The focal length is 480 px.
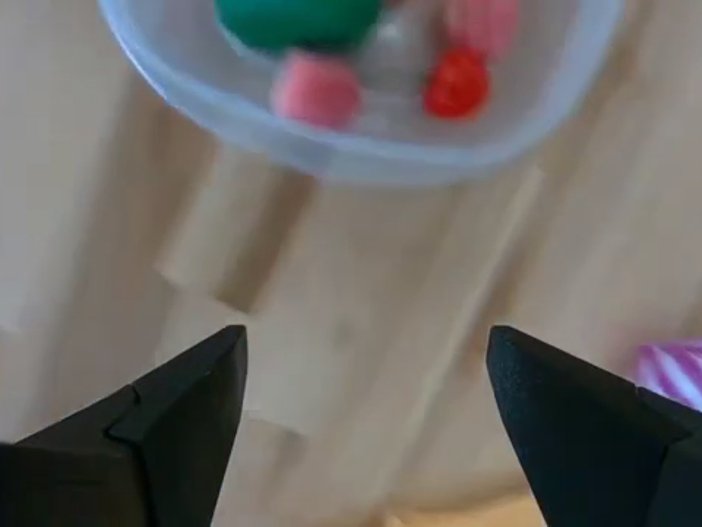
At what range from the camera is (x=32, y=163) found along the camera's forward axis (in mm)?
186

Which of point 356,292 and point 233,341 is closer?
point 233,341

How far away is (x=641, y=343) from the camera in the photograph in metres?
0.228

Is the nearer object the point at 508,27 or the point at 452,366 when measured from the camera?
the point at 508,27

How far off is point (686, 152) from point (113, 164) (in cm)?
25.2

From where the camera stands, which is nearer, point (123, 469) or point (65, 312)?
point (123, 469)

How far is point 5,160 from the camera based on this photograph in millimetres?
185

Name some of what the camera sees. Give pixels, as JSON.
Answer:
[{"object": "tupperware", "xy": [360, 139]}]

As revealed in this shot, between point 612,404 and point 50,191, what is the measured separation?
0.677 feet

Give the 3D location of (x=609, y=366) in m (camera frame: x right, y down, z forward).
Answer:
(0.122, 0.049, 0.228)

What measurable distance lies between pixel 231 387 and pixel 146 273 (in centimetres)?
12.5

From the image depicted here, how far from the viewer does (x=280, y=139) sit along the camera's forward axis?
6.05 inches

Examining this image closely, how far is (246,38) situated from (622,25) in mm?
162

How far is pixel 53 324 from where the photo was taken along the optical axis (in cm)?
19.4

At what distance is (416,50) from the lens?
19.7 cm

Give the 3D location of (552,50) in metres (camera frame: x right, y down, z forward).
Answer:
(0.080, -0.085, 0.192)

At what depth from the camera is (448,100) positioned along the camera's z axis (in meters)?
0.185

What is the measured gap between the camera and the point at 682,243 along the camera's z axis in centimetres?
22.5
